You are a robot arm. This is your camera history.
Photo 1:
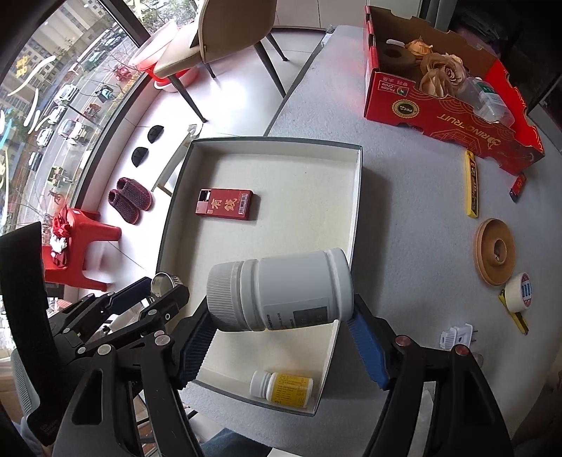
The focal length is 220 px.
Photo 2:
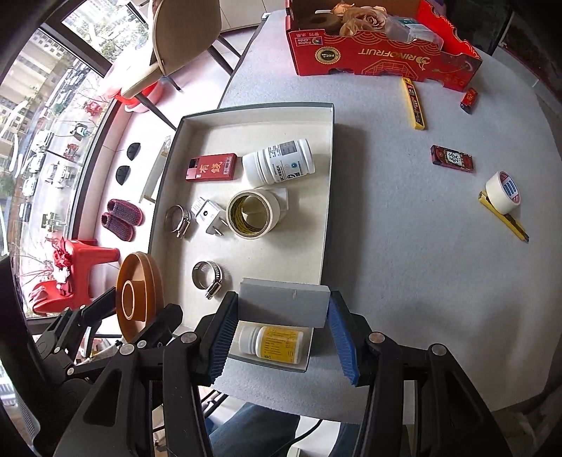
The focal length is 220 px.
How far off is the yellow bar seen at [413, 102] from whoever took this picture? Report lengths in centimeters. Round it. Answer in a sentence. As far as I can tell, the yellow bar seen at [413, 102] is 21 centimeters from the camera.
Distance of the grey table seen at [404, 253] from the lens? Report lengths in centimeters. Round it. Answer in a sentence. Seen from the camera, the grey table seen at [404, 253] lies at a depth of 21 centimeters.
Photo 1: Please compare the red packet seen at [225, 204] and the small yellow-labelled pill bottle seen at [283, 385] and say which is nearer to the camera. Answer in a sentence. Of the two, the red packet seen at [225, 204] and the small yellow-labelled pill bottle seen at [283, 385], the one nearest the camera is the small yellow-labelled pill bottle.
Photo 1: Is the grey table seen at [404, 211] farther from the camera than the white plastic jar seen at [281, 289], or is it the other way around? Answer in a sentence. Between the grey table seen at [404, 211] and the white plastic jar seen at [281, 289], the greater distance from the camera belongs to the grey table.
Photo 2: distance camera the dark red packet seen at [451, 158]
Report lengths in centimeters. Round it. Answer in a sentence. The estimated depth of the dark red packet seen at [451, 158] from the camera is 20 centimeters.
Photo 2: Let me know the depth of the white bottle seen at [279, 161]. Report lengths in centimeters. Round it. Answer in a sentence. The range from the camera to the white bottle seen at [279, 161] is 20 centimeters.
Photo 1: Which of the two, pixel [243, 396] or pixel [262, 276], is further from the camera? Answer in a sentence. Comparing pixel [262, 276] and pixel [243, 396], the more distant object is pixel [243, 396].
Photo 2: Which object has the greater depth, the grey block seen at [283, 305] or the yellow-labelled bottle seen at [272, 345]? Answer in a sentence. Comparing the grey block seen at [283, 305] with the yellow-labelled bottle seen at [272, 345], the object at greater depth is the yellow-labelled bottle.
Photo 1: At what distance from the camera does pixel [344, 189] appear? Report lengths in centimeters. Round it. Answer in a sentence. From the lens, pixel [344, 189] is about 23 centimeters away.
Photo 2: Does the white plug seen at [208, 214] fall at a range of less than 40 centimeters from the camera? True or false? true
